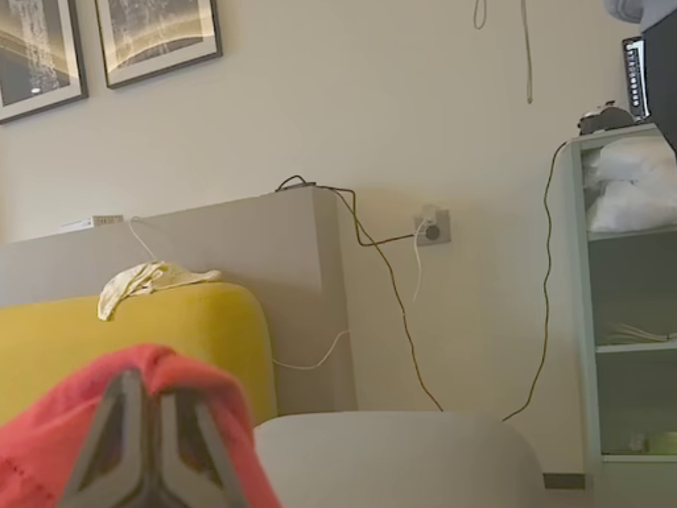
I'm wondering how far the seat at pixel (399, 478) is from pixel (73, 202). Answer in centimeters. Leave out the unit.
148
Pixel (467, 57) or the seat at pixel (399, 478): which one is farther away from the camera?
pixel (467, 57)
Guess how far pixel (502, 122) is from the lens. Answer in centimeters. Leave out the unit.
171
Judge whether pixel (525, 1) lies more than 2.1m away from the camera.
No.
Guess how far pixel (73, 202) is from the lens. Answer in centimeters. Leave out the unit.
198
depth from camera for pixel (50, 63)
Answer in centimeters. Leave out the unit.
197
